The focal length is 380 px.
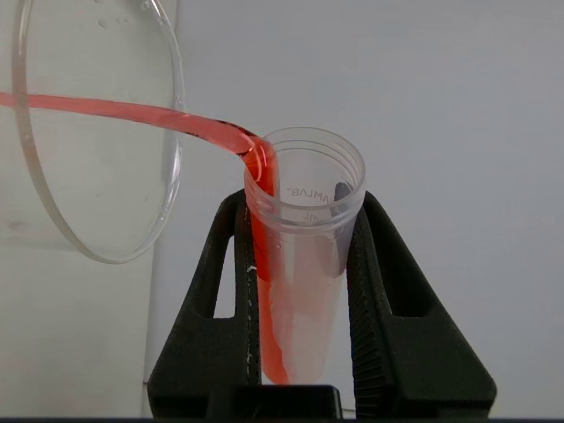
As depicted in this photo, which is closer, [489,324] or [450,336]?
[450,336]

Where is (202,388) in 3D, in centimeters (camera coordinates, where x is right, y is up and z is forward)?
(-1.9, -4.3, 9.0)

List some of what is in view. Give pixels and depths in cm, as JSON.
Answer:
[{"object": "red stream", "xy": [111, 108], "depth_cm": 27.6}]

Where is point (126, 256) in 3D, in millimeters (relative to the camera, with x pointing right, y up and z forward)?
(-128, -37, 309)

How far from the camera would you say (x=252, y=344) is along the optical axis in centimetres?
10.7

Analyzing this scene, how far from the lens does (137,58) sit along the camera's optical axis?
0.313 m

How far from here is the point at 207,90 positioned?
38.2 centimetres

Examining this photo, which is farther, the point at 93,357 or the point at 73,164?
the point at 93,357

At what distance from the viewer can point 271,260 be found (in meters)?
0.152

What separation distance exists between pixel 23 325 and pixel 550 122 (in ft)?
1.405

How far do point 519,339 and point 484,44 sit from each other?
0.265 m

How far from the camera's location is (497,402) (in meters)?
0.330

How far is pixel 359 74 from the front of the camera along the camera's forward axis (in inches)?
14.41

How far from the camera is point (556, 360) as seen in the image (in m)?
0.329

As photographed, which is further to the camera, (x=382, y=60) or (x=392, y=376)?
(x=382, y=60)

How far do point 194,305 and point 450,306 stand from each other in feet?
0.959

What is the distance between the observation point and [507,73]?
35.3cm
